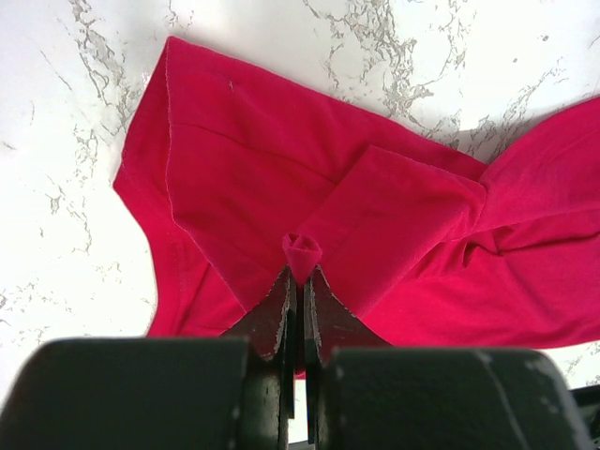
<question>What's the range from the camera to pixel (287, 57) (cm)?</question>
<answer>21.1 cm.</answer>
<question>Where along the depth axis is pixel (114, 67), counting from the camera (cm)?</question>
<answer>19.6 cm, roughly.</answer>
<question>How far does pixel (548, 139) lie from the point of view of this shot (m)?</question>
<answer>It's roughly 0.261 m from the lens.</answer>
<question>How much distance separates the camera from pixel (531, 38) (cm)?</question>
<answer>About 23.4 cm.</answer>
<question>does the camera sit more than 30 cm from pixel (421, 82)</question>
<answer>No</answer>
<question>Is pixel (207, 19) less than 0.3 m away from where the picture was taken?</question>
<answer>Yes</answer>
